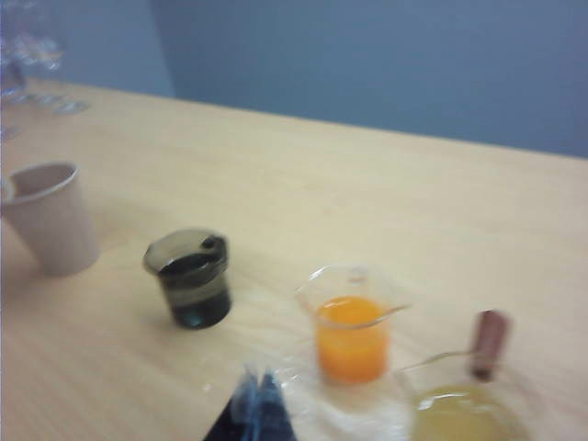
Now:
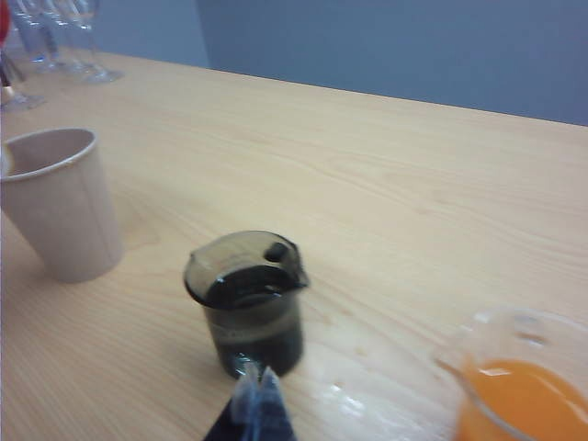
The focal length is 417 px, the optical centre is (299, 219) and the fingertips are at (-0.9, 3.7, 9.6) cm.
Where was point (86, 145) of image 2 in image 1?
[71, 174]
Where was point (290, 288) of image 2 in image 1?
[214, 260]
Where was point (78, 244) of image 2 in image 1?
[66, 247]
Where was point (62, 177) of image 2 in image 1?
[53, 199]
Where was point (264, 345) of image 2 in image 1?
[200, 302]
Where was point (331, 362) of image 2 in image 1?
[248, 312]
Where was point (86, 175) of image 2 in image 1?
[71, 197]
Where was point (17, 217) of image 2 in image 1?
[21, 229]
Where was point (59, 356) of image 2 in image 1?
[57, 322]
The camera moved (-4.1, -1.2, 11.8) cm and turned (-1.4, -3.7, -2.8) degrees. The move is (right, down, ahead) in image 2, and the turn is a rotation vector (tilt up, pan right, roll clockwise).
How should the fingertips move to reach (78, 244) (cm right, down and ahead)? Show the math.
Match in image 1: (66, 247)
Lens distortion: small
Without the rotation = (66, 247) rotated by (1.4, 3.7, 2.8) degrees = (100, 226)
Shift in x = 100 - 78 = 22 px
Pixels from centre = 100 - 299 = -199 px
Depth = (focal length * move right - pixels from centre * move ahead) / shift = (417 * (-4.1) - (-199) * 11.8) / 22 = (-1709.7 - (-2348.2)) / 22 = 638.5 / 22 = 29.0 cm
Right of the camera = (x - centre x) * depth / focal length = (78 - 299) * 29.0 / 417 = -15.4 cm
Down from the camera = (y - centre y) * depth / focal length = (244 - 219) * 29.0 / 417 = 1.7 cm
From the fingertips = (right, down, depth) - fingertips = (-15.4, 1.7, 29.0) - (-0.9, 3.7, 9.6) = (-14.5, -2.0, 19.4) cm
If I closed now, would that point be between the fingertips? no
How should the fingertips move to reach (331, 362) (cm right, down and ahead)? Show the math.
Match in image 1: (248, 312)
Lens distortion: small
Without the rotation = (248, 312) rotated by (1.4, 3.7, 2.8) degrees = (271, 299)
Shift in y = 299 - 362 = -63 px
Pixels from centre = 299 - 219 = 80 px
Depth = (focal length * move down - pixels from centre * move ahead) / shift = (417 * (-1.2) - 80 * 11.8) / (-63) = (-500.4 - 944) / (-63) = -1444.4 / (-63) = 22.9 cm
Right of the camera = (x - centre x) * depth / focal length = (331 - 299) * 22.9 / 417 = 1.8 cm
Down from the camera = (y - centre y) * depth / focal length = (362 - 219) * 22.9 / 417 = 7.9 cm
From the fingertips = (right, down, depth) - fingertips = (1.8, 7.9, 22.9) - (-0.9, 3.7, 9.6) = (2.7, 4.2, 13.3) cm
If I closed now, would that point be between the fingertips? no
